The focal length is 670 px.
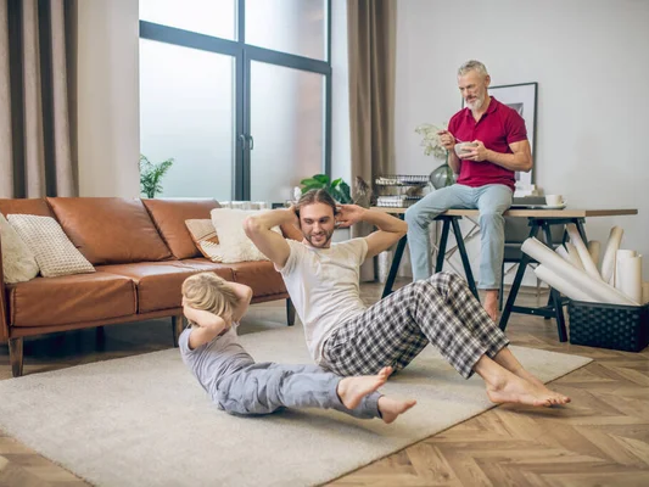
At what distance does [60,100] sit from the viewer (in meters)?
3.87

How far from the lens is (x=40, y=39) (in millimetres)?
3885

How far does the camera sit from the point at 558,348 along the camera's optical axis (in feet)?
11.1

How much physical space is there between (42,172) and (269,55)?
7.94ft

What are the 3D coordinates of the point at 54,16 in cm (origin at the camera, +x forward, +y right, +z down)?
(382, -156, -131)

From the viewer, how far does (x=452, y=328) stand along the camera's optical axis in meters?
2.15

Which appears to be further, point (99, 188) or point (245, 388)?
point (99, 188)

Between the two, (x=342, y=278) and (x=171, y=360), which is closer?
(x=342, y=278)

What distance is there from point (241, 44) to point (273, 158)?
3.20 ft

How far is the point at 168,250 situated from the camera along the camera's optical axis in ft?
12.8

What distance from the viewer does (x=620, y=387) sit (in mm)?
2657

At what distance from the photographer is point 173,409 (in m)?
2.28

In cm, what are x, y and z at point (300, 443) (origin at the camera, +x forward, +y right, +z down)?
(195, -7, 59)

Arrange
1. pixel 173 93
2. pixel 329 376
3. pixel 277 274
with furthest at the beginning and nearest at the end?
pixel 173 93 → pixel 277 274 → pixel 329 376

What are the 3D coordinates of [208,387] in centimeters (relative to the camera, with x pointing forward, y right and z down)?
(228, -40, 49)

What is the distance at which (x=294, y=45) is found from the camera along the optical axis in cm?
589

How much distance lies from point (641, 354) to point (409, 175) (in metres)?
2.84

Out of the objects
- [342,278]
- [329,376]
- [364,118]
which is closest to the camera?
[329,376]

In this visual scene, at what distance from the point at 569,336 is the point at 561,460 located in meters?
1.86

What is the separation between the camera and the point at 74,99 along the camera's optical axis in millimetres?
4012

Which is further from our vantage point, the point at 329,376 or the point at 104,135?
the point at 104,135

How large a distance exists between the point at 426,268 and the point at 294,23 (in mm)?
3165

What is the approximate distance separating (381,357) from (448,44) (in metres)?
4.39
